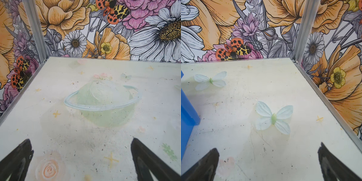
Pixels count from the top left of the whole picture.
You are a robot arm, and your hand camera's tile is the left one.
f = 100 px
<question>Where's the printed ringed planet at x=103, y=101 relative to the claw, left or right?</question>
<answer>right</answer>
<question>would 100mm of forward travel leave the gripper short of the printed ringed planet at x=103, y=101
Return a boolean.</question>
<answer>true</answer>
